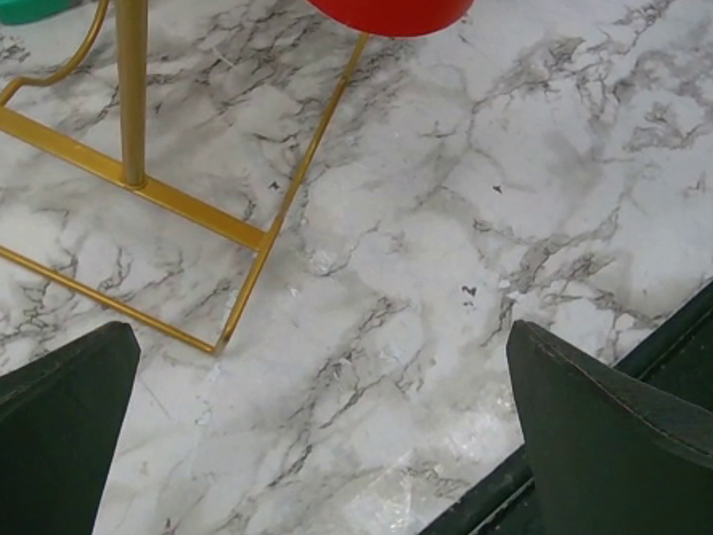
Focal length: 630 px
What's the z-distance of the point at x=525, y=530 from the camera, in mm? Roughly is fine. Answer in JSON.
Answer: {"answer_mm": 360}
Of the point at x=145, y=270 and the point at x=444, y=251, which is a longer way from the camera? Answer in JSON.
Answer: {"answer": "point at x=444, y=251"}
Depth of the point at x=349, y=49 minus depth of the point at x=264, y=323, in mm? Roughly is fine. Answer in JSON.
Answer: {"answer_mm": 78}
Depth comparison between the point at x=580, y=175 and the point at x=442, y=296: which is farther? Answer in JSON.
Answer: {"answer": "point at x=580, y=175"}
